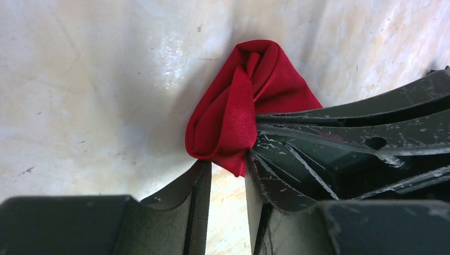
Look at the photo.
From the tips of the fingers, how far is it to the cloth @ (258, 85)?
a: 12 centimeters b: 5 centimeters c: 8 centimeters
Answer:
b
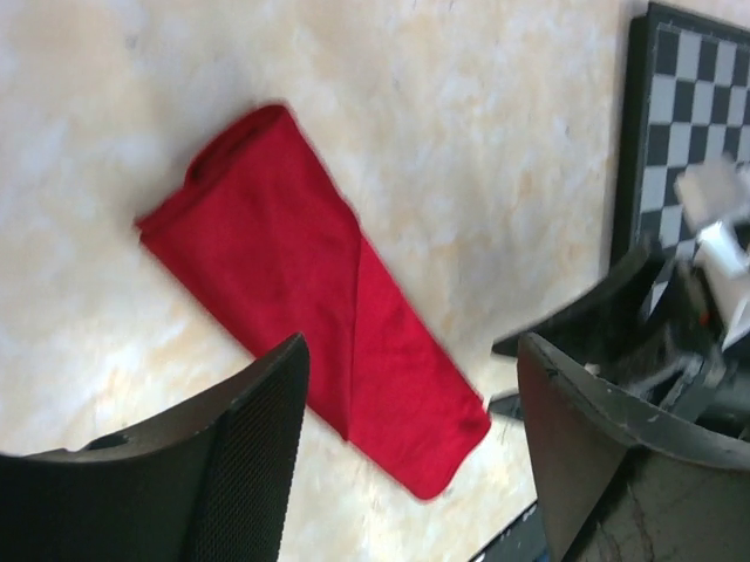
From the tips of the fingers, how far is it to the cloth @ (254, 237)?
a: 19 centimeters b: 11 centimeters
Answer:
b
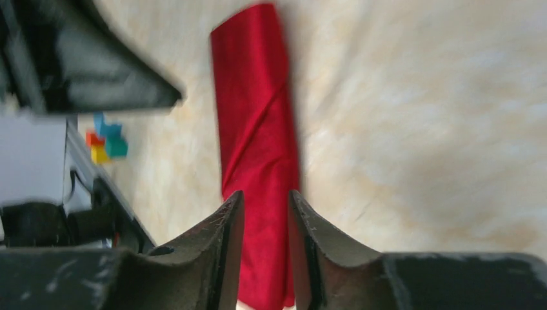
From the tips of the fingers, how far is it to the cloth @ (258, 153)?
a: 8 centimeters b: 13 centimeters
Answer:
a
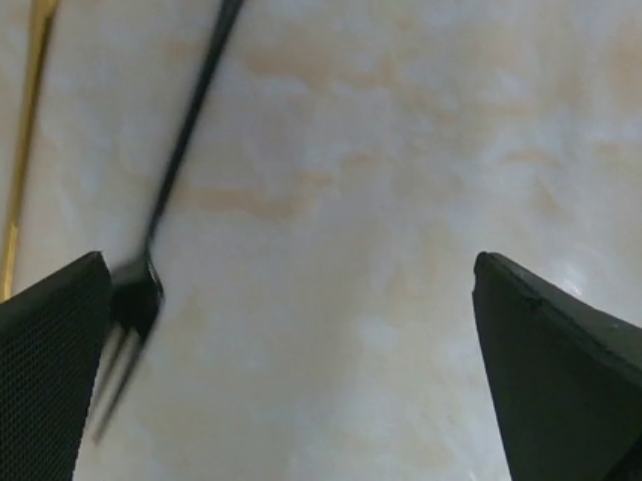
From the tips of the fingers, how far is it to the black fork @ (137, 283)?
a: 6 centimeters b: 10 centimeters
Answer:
b
